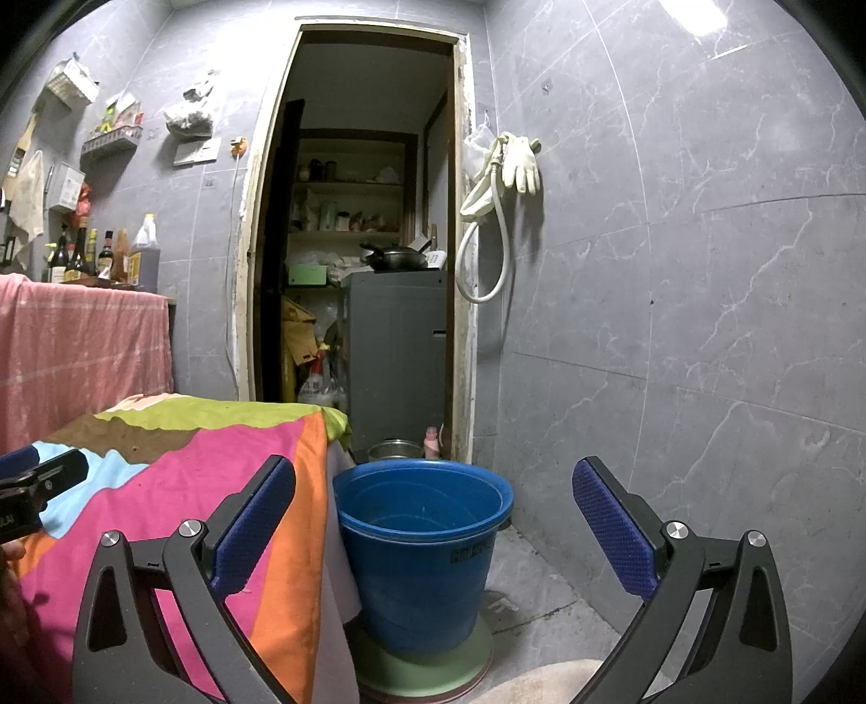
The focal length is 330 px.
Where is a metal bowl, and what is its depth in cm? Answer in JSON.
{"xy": [392, 448], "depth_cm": 129.1}
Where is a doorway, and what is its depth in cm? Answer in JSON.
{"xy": [344, 150], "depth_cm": 200.2}
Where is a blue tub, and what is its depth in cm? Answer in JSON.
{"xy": [419, 524], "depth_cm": 55.9}
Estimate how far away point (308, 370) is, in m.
1.84
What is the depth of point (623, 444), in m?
0.56
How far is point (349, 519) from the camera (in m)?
0.35
